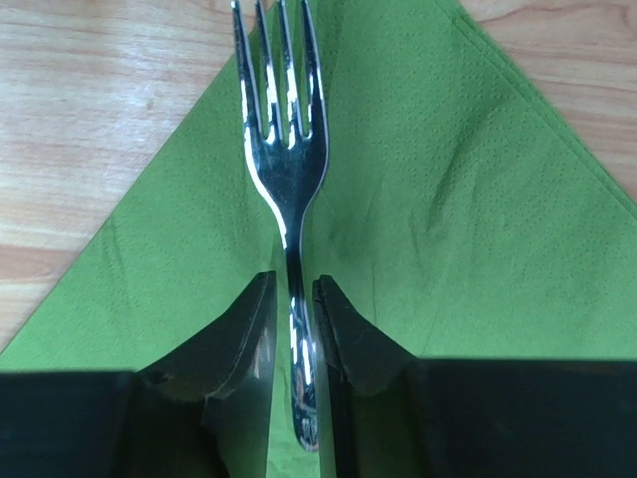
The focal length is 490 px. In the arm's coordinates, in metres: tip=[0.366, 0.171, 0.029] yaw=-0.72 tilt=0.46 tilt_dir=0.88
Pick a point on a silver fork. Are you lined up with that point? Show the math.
Silver fork: pixel (285, 163)
Spot straight below the gripper: (291, 285)
Offset right in the picture ≈ 0.000 m
Offset up in the picture ≈ 0.038 m
Picture right, in the arm's axes = (cos(yaw), sin(yaw)) = (cos(-0.72), sin(-0.72)) = (0.752, -0.659)
Picture up, in the arm's axes = (-sin(yaw), cos(yaw)) = (0.659, 0.752)
Move = offset right · picture right + offset up · picture up = 0.000 · (0.752, -0.659) + 0.038 · (0.659, 0.752) = (0.025, 0.029) m
New position = tip + move = (0.366, 0.171) + (0.025, 0.029) = (0.391, 0.200) m
Length of the move = √(0.025² + 0.029²) = 0.038 m
Lined up (within 0.02 m)? 0.038 ≥ 0.02, so no
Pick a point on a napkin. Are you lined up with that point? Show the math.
Napkin: pixel (465, 209)
Spot straight below the gripper: (291, 285)
Offset right in the picture ≈ 0.053 m
Offset up in the picture ≈ 0.021 m
Picture right, in the arm's axes = (cos(yaw), sin(yaw)) = (cos(-0.72), sin(-0.72)) = (0.752, -0.659)
Picture up, in the arm's axes = (-sin(yaw), cos(yaw)) = (0.659, 0.752)
Move = offset right · picture right + offset up · picture up = 0.053 · (0.752, -0.659) + 0.021 · (0.659, 0.752) = (0.054, -0.019) m
New position = tip + move = (0.366, 0.171) + (0.054, -0.019) = (0.420, 0.152) m
Length of the move = √(0.054² + (-0.019)²) = 0.057 m
Lined up (within 0.02 m)? 0.057 ≥ 0.02, so no
